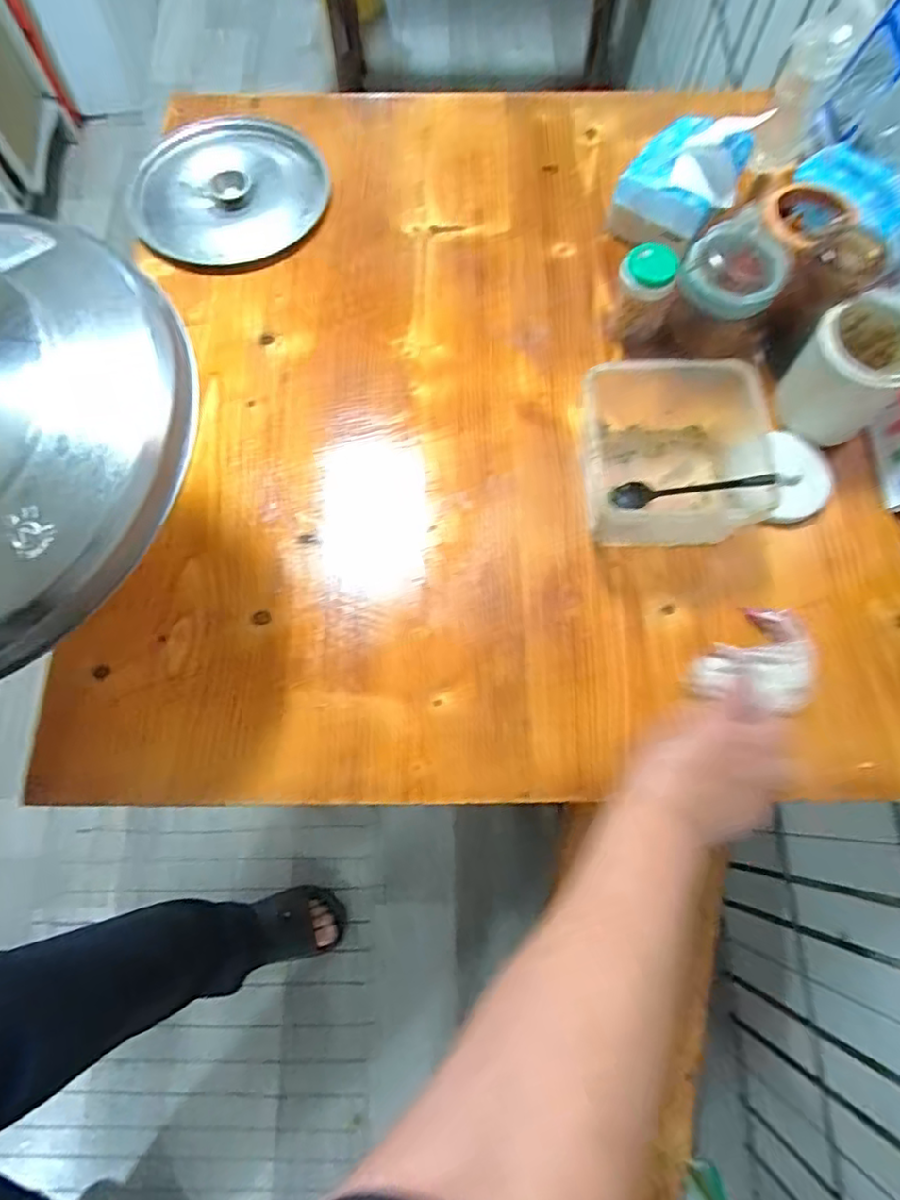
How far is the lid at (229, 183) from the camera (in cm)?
66.1
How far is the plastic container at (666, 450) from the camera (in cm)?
51.8
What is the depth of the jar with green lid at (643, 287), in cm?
57.6
